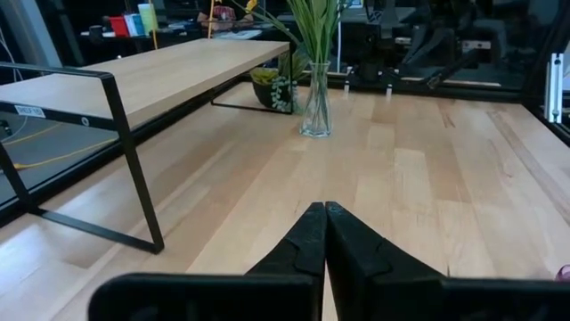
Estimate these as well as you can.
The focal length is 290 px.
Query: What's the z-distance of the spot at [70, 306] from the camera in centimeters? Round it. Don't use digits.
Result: Twenty-four centimetres.
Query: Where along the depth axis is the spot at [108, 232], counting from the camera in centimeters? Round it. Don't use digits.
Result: Thirty-two centimetres.
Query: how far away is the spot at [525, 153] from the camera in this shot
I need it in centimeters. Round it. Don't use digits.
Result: Forty-seven centimetres.
